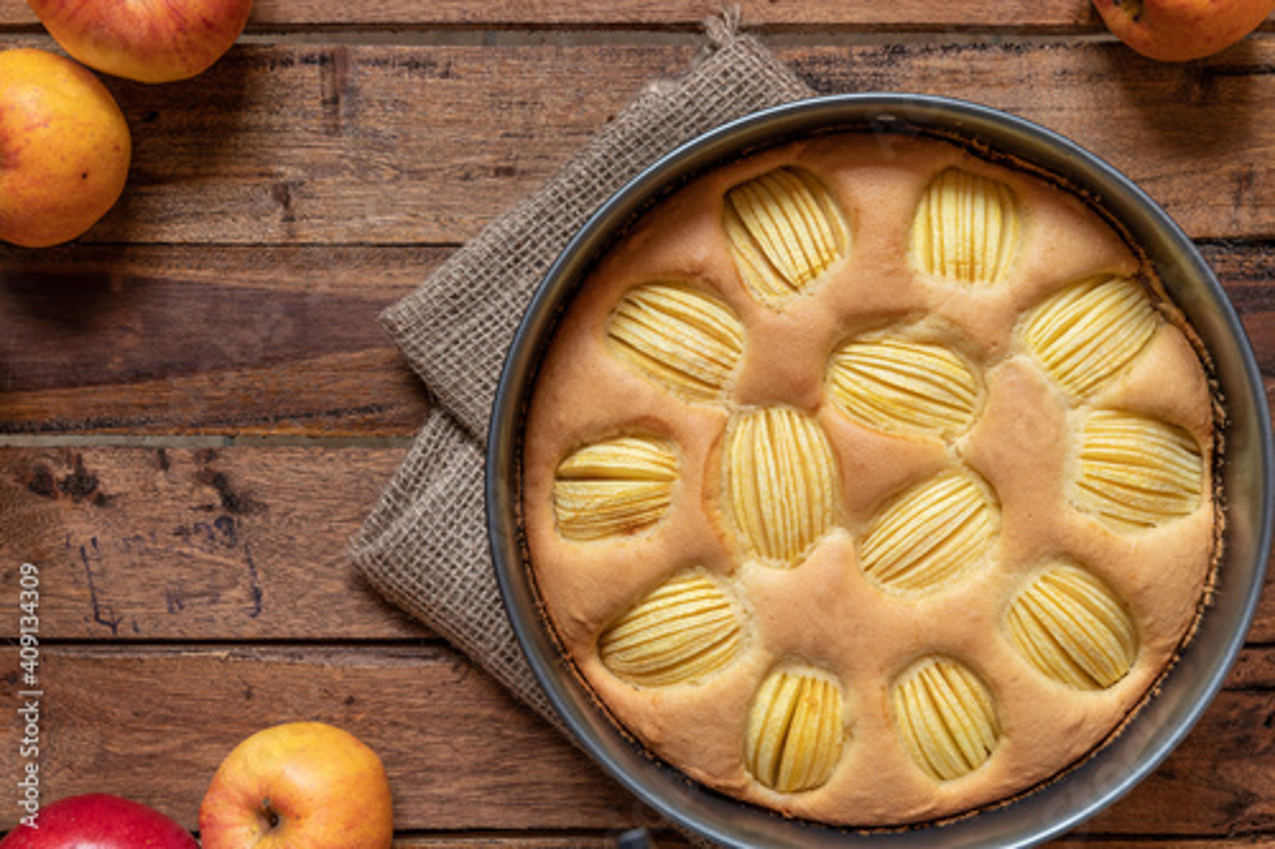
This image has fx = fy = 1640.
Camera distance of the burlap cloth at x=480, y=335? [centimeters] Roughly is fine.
Its depth is about 64 cm.
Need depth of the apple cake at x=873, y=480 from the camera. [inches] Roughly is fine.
It's 22 in away.
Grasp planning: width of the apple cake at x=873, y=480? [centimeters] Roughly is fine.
My estimate is 24 cm.
